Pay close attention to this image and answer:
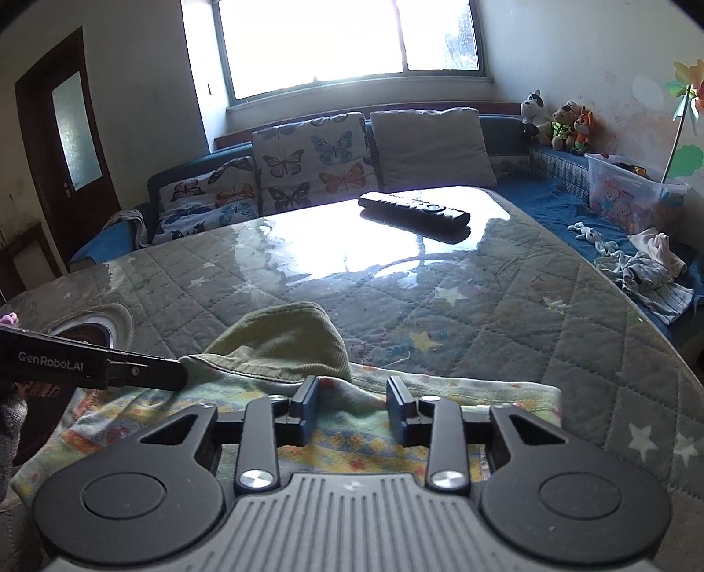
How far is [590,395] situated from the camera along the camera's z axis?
15.1 cm

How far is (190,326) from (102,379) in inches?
6.62

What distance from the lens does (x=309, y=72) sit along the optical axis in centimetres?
206.3

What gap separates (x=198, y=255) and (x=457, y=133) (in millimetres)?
1538

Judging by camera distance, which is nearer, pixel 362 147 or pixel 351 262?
pixel 351 262

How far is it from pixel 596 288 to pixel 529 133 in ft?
5.836

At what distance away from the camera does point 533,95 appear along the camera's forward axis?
1.450m

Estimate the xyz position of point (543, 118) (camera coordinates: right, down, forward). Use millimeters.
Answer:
(1140, -1106, 1465)

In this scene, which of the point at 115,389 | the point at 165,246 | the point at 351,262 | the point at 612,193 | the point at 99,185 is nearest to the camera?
the point at 115,389

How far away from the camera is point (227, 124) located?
2073mm

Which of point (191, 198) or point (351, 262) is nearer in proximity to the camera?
point (351, 262)

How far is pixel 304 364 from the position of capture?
185 millimetres

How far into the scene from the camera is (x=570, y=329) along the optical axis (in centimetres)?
19.8

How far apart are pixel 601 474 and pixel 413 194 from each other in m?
0.480

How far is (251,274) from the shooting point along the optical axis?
1.114ft

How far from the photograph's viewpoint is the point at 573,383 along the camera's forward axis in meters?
0.162

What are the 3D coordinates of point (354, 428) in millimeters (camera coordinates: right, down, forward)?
(1, 58, 145)

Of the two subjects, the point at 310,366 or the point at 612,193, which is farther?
the point at 612,193

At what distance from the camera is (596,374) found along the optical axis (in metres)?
0.162

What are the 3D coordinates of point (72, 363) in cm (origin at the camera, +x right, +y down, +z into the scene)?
(-11.8, 2.5, 9.9)

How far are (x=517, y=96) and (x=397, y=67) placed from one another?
952 millimetres

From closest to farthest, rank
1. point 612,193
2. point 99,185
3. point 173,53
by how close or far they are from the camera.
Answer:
point 612,193
point 173,53
point 99,185

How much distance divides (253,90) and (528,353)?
2.721 meters
